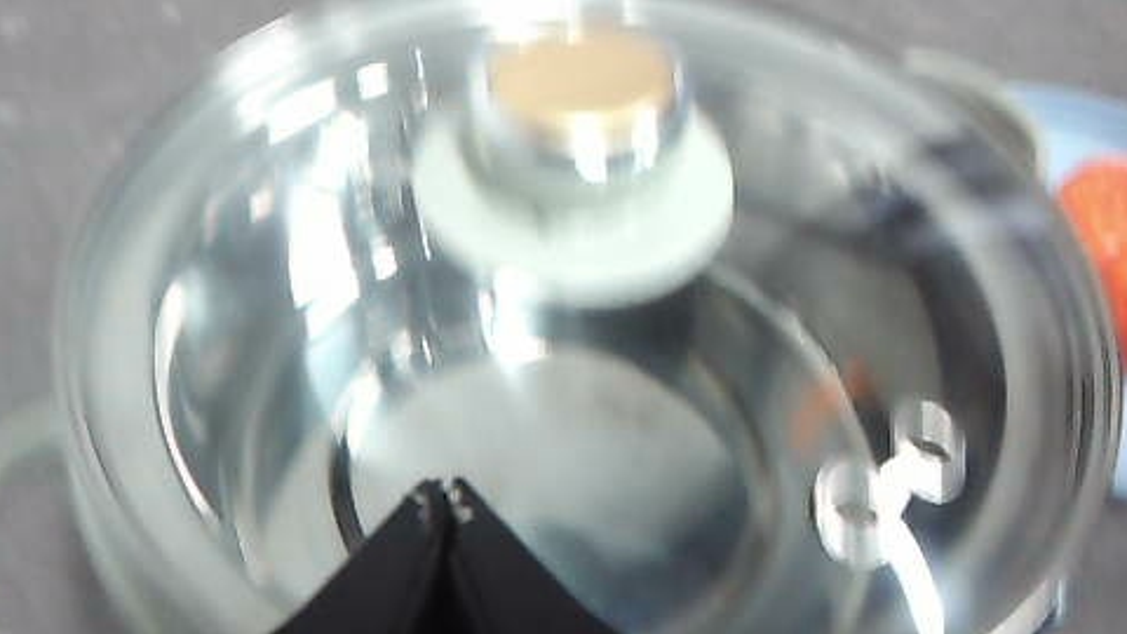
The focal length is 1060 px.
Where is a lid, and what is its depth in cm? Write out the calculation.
Location: (625, 252)
Edges: (72, 254), (1117, 400)
Apparent size = √((1117 − 72)² + (400 − 254)²) = 1055 px
Actual size ≈ 23.8 cm
Distance = focal length × actual size / apparent size = 1060 × 23.8 / 1055 = 23.9 cm
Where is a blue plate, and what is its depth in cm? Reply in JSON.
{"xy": [1085, 127], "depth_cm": 45.4}
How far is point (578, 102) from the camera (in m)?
0.210
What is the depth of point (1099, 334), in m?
0.236
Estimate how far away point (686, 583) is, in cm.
33.3
